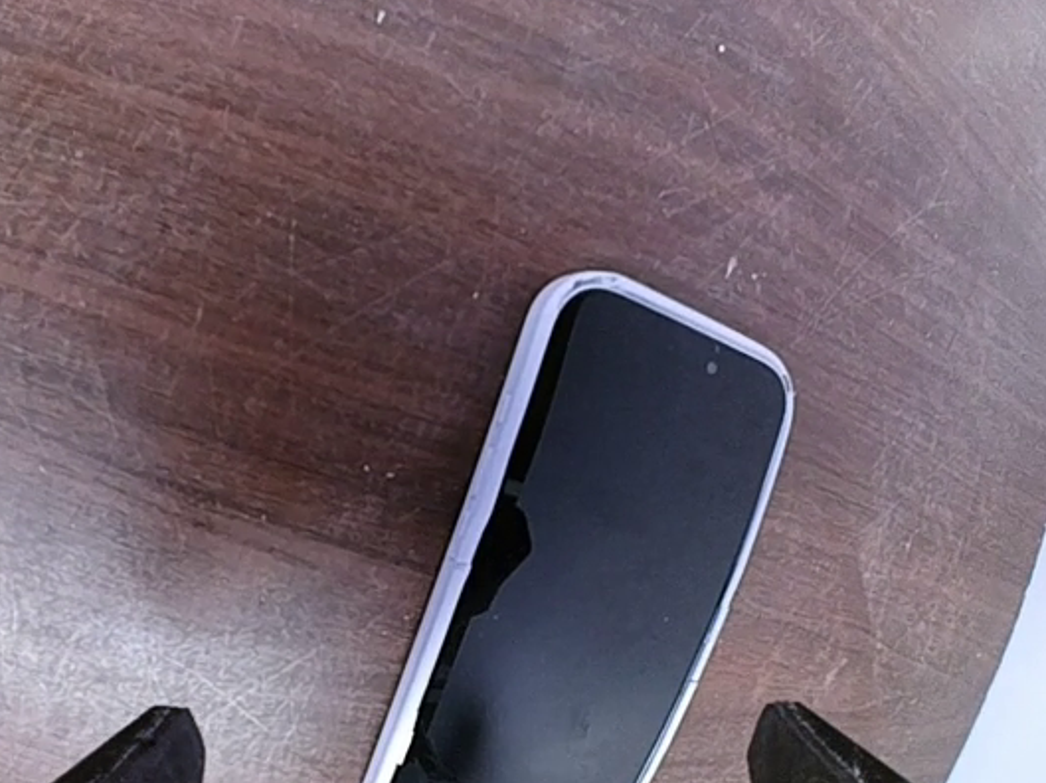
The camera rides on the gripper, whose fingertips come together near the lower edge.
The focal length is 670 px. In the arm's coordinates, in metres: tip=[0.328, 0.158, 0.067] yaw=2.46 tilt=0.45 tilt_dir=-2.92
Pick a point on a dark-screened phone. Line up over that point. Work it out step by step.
Dark-screened phone: pixel (594, 584)
Where the gripper would land: (409, 636)
Gap right in the picture ≈ 0.042 m
Gap up in the picture ≈ 0.008 m
Picture right, in the arm's axes = (cos(yaw), sin(yaw)) = (cos(2.46), sin(2.46)) = (-0.777, 0.630)
Picture up, in the arm's axes = (-sin(yaw), cos(yaw)) = (-0.630, -0.777)
Move = gap right × picture right + gap up × picture up = 0.042 × (-0.777, 0.630) + 0.008 × (-0.630, -0.777) = (-0.038, 0.020) m
Goal = tip + move = (0.328, 0.158) + (-0.038, 0.020) = (0.290, 0.178) m
Length of the move = √((-0.038)² + 0.020²) = 0.043 m
Already lined up (within 0.02 m)? 0.043 ≥ 0.02, so no
